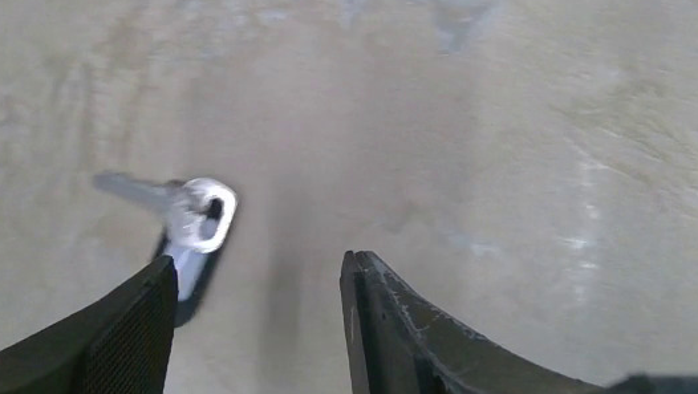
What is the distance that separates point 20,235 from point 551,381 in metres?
0.188

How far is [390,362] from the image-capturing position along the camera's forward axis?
0.094m

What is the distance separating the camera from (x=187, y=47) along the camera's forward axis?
203 millimetres

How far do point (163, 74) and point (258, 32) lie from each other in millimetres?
38

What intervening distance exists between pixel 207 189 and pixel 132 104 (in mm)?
43

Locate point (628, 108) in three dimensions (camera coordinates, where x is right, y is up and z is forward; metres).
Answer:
(0.096, 0.031, 0.205)

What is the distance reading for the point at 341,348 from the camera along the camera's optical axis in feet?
0.648

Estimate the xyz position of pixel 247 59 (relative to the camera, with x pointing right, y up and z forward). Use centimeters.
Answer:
(-3.7, 5.0, 20.3)

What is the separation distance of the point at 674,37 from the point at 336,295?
0.149 m

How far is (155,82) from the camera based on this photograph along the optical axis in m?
0.202

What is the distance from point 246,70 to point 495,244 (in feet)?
0.350

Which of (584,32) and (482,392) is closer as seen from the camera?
(482,392)

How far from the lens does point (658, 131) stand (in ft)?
0.670

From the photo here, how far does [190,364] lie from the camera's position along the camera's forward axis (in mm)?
196

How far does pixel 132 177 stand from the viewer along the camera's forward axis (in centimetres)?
19.9

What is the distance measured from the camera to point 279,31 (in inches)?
8.02

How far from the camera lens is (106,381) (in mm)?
83

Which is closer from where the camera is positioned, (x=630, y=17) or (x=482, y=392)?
(x=482, y=392)

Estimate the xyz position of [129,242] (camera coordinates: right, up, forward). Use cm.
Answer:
(-7.9, -1.6, 19.8)

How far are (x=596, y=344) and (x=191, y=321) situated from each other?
5.39 inches

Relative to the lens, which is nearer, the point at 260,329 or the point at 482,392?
the point at 482,392
